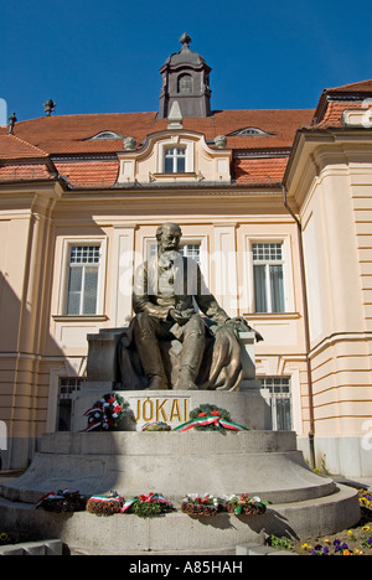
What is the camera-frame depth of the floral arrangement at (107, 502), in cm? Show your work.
Edge pixels: (85, 508), (124, 500)
Actual span parallel to the image plane ≈ 31.8 cm
Span in pixels = sqrt((124 - 85)^2 + (508 - 500)^2) = 40 px
Focal length ≈ 510 px
Distance from the camera = focal length * actual span / span in pixels = 510 * 31.8 / 40 = 405.4 cm
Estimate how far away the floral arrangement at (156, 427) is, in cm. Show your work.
Edge pixels: (142, 427), (171, 427)
Actual span parallel to the image plane ≈ 29.1 cm
Span in pixels = 171 - 142 = 29 px
Distance from the camera = focal length * actual span / span in pixels = 510 * 29.1 / 29 = 511.8 cm
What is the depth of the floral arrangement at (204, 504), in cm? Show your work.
Edge pixels: (180, 506), (222, 505)
Actual span parallel to the image plane ≈ 33.3 cm
Span in pixels = sqrt((222 - 180)^2 + (506 - 505)^2) = 42 px
Distance from the camera = focal length * actual span / span in pixels = 510 * 33.3 / 42 = 404.4 cm
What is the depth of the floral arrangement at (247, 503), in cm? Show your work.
Edge pixels: (225, 506), (268, 503)
Actual span parallel to the image plane ≈ 35.2 cm
Span in pixels = sqrt((268 - 225)^2 + (506 - 503)^2) = 43 px
Distance from the camera = focal length * actual span / span in pixels = 510 * 35.2 / 43 = 417.5 cm
